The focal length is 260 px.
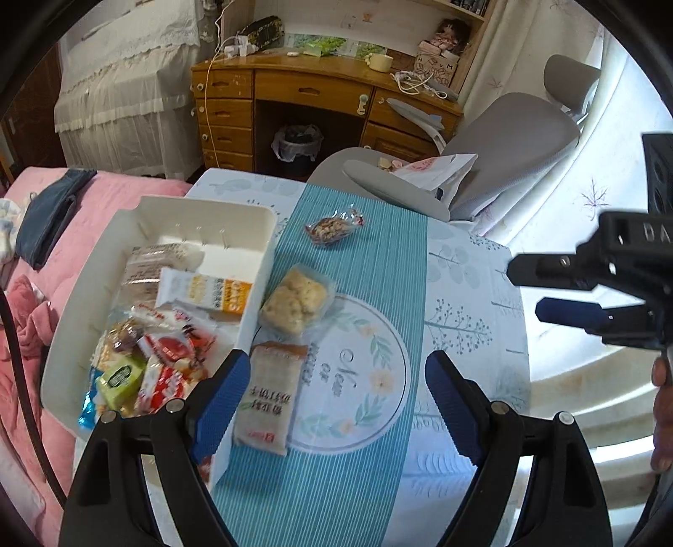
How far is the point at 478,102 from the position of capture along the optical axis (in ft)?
2.247

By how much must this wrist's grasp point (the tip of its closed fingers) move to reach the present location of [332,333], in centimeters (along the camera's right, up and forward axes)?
(-0.2, -2.6, 19.2)

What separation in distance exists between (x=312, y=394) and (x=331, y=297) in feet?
0.393

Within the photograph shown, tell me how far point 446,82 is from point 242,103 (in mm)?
977

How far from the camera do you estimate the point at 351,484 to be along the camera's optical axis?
0.232m

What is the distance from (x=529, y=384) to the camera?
322 mm

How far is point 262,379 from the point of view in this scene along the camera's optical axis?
26.7cm

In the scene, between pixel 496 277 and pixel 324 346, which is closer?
pixel 324 346

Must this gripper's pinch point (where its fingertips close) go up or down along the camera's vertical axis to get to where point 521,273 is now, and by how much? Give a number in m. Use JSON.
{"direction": "up", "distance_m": 0.041}

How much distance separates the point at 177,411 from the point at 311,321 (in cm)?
25.1

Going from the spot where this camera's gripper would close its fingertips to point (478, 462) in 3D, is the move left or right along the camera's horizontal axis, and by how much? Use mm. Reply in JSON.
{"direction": "right", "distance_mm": 44}

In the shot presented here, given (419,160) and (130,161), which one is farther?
(130,161)

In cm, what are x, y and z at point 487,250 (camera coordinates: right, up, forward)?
(30.2, 6.8, 44.7)

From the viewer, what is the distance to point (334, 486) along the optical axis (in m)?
0.229

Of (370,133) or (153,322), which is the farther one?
(370,133)

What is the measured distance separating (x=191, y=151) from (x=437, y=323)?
1483 mm

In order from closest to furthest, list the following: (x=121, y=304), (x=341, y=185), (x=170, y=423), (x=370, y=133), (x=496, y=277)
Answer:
(x=170, y=423) < (x=121, y=304) < (x=496, y=277) < (x=341, y=185) < (x=370, y=133)

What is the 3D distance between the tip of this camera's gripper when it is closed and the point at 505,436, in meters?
0.092

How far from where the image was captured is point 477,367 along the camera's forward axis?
0.327 meters

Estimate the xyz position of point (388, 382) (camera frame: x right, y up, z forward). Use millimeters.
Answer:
(66, -121, 301)

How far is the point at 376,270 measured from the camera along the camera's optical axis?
1.246 ft

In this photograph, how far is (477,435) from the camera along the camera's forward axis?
62 mm

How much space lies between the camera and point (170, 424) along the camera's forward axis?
0.062m

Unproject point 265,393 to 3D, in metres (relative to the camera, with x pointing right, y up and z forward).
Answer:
(-0.076, -0.118, 0.260)

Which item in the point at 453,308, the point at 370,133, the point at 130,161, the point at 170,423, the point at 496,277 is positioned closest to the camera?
the point at 170,423

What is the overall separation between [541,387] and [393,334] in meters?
0.278

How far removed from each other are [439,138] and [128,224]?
98.9cm
